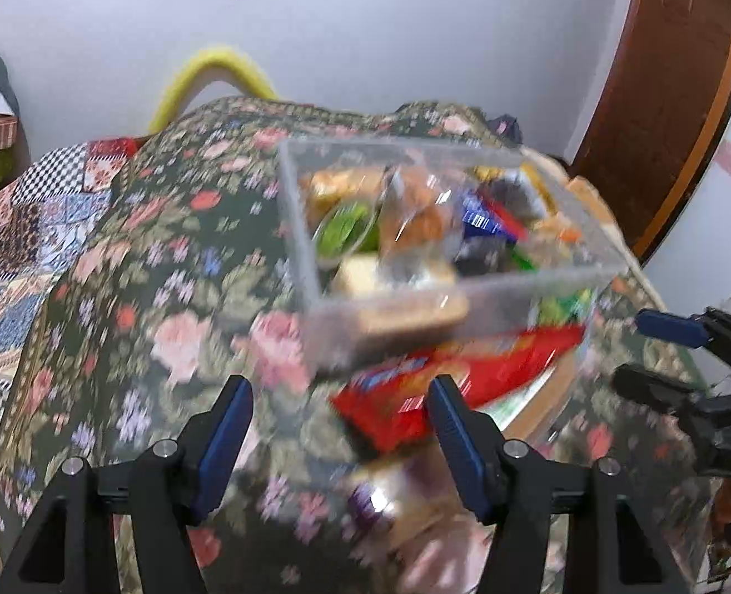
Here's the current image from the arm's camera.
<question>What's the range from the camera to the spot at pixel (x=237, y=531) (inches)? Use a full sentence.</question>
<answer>The depth of the spot at pixel (x=237, y=531) is 5.3 in.</answer>
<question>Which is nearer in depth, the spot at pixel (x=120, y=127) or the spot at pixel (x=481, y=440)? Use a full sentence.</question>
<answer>Depth-wise, of the spot at pixel (x=120, y=127) and the spot at pixel (x=481, y=440), the nearer is the spot at pixel (x=481, y=440).</answer>
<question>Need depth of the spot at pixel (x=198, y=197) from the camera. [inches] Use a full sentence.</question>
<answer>The camera is separated from the spot at pixel (x=198, y=197) by 11.0 in.</answer>
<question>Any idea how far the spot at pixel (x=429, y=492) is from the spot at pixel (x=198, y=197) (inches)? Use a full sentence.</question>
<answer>Measured point to point, the spot at pixel (x=429, y=492) and the spot at pixel (x=198, y=197) are 11.6 in apart.</answer>
